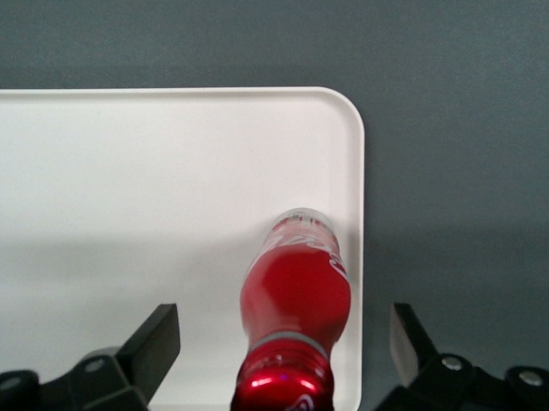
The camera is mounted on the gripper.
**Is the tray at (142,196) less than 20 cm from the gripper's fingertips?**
Yes

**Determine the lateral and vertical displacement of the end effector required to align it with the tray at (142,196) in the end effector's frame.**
Left: 11.4 cm, up: 3.0 cm

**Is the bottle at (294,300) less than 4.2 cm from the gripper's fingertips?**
Yes

